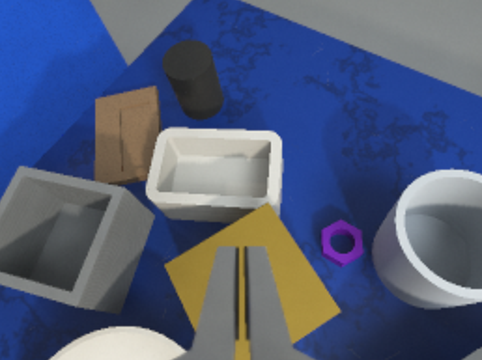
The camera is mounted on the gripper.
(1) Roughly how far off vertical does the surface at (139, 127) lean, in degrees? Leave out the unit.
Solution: 90
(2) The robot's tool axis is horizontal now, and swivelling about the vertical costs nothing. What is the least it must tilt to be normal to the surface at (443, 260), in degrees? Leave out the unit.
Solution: 90
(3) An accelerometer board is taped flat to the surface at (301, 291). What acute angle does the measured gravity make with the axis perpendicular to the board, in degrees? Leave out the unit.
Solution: 0
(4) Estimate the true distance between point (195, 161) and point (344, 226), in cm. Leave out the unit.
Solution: 12.2
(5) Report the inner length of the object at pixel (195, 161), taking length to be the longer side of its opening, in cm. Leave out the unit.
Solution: 7.6
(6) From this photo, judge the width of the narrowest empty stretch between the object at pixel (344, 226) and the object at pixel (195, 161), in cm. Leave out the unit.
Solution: 3.2
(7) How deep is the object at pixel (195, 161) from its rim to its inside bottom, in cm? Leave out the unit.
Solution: 3.1
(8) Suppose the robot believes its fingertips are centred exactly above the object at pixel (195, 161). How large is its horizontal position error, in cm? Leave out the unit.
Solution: 9.2
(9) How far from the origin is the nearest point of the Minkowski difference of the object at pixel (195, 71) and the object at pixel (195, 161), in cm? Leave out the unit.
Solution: 3.0
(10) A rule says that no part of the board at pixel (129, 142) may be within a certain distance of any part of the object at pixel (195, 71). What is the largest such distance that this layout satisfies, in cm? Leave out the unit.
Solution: 1.9
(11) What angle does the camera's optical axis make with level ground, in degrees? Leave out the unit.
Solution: 66
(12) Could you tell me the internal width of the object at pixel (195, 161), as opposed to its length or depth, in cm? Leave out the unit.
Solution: 4.3
